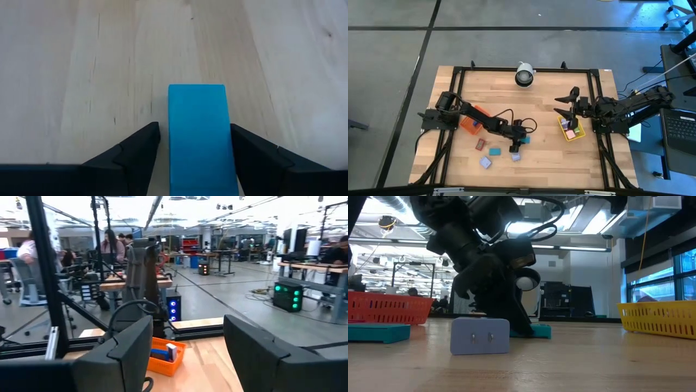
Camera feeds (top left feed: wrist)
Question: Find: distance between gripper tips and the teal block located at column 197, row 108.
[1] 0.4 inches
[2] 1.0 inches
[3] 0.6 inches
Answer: 2

